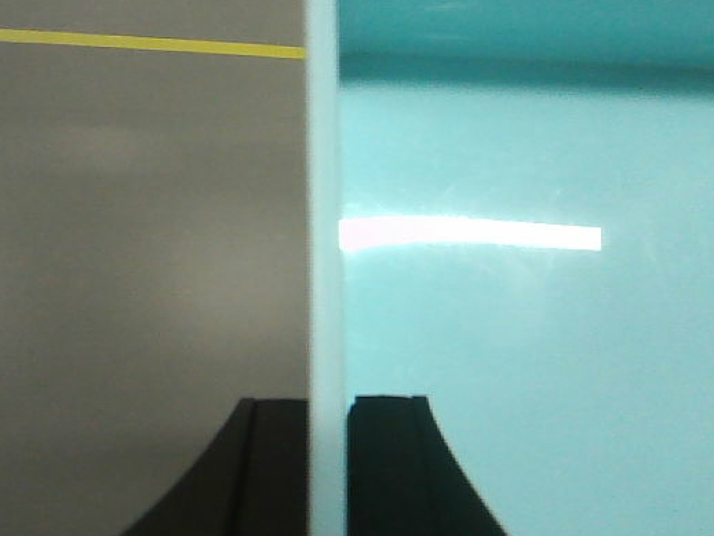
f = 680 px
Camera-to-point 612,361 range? around 212 millimetres
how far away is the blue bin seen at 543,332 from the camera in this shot around 213 millimetres
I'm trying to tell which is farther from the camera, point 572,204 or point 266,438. point 572,204
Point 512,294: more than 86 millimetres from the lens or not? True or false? true
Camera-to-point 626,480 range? around 205 millimetres
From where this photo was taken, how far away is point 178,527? around 77 millimetres
